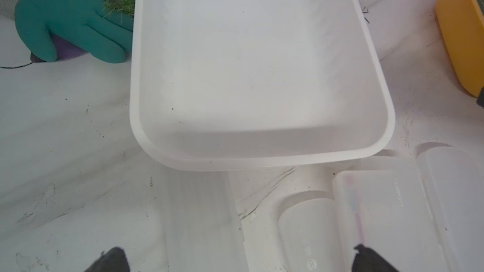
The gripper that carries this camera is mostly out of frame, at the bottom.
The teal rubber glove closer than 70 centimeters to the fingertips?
Yep.
